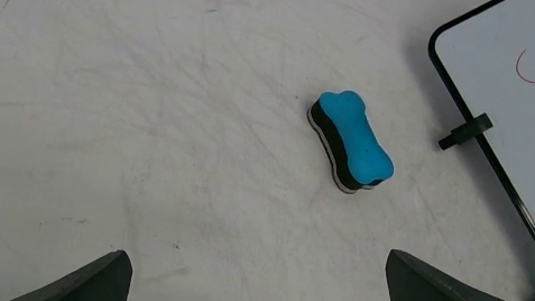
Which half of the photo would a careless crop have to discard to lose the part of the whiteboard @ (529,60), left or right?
right

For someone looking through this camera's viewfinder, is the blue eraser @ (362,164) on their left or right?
right

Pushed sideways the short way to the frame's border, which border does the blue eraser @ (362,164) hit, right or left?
right

